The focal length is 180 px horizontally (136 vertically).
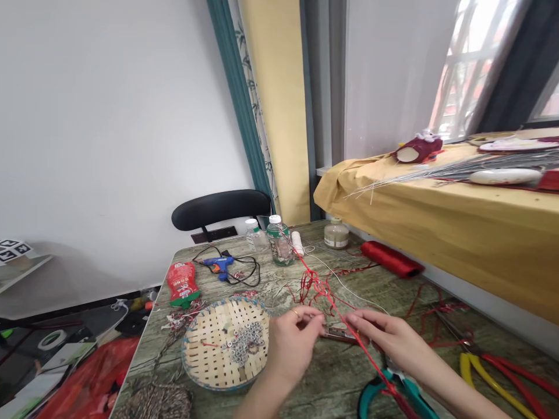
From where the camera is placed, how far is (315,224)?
0.837 meters

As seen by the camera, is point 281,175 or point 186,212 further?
point 186,212

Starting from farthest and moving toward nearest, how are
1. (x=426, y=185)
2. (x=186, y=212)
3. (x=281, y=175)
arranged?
(x=186, y=212) > (x=281, y=175) > (x=426, y=185)

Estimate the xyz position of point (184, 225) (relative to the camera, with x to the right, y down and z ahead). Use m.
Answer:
(-0.440, 0.099, 0.790)

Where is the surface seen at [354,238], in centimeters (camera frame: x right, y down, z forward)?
(25.6, 13.7, 69.6)

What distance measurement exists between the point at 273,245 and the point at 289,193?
0.295 meters

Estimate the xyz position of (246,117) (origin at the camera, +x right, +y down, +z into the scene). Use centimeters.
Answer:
(-12.1, -44.8, 66.0)

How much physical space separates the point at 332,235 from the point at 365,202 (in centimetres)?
17.8

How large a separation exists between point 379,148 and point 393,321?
589 mm

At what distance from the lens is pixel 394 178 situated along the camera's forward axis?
1.487 feet

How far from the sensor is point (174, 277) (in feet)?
1.720

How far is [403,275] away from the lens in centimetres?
50.0

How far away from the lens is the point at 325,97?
57.9 centimetres

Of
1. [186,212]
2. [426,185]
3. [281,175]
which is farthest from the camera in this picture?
[186,212]

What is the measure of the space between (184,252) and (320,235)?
554 millimetres

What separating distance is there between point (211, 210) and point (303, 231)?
42.5 cm

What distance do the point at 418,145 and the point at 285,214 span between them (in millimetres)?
480

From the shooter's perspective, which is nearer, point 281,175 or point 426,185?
point 426,185

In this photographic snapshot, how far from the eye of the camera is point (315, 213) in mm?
841

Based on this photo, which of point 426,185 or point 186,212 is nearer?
point 426,185

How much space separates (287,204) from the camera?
0.755 m

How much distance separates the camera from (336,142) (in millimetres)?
603

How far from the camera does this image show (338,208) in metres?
0.634
